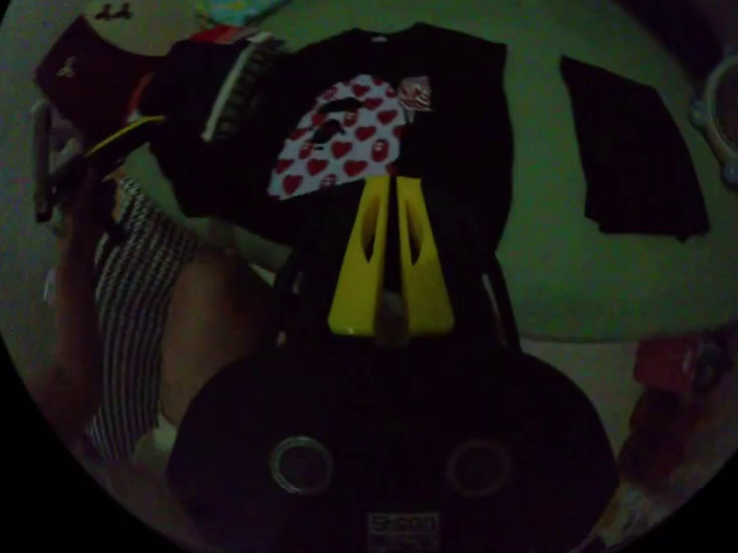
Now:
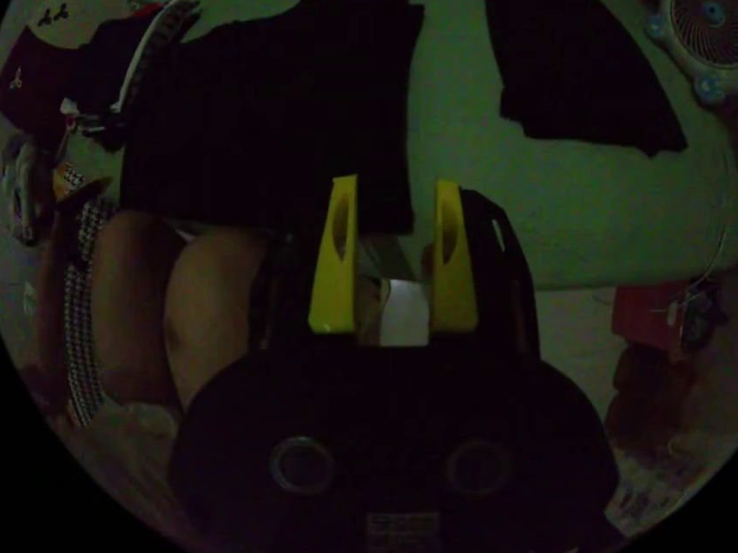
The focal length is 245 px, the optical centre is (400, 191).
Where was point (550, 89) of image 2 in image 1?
[619, 192]
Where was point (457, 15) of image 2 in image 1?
[551, 115]
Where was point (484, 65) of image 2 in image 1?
[574, 169]
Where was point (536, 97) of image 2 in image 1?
[610, 200]
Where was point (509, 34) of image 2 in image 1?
[591, 140]
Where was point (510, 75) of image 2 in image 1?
[593, 179]
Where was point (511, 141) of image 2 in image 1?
[592, 234]
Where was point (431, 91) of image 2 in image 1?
[538, 191]
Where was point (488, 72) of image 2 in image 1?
[577, 175]
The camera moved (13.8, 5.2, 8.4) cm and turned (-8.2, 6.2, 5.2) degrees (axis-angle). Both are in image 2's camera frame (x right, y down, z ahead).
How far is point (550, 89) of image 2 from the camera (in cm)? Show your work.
In image 1: (619, 192)
Lens distortion: too large to triangulate
Depth by eye ≈ 26.1 cm
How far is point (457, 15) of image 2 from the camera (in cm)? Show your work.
In image 1: (551, 115)
Lens distortion: too large to triangulate
Depth by eye ≈ 33.0 cm
